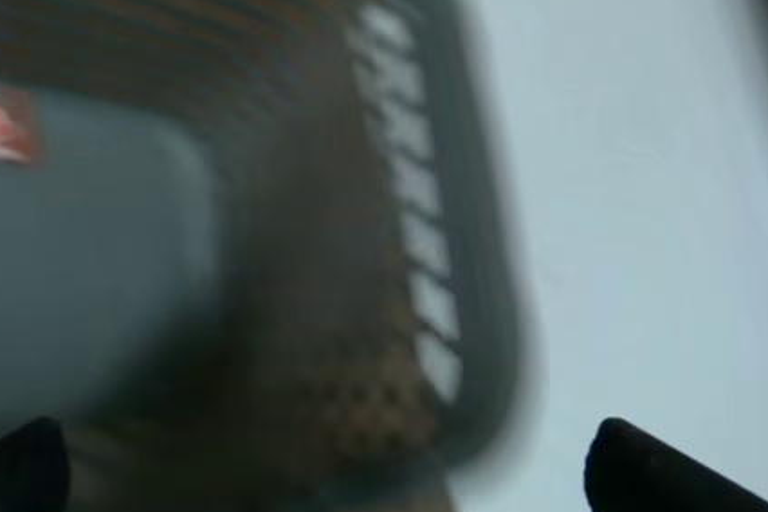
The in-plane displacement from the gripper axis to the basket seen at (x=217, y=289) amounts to 8.5 centimetres to the left and 16.6 centimetres down.
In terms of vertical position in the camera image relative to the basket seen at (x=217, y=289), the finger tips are further down.
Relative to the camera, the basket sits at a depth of 46.6 centimetres.
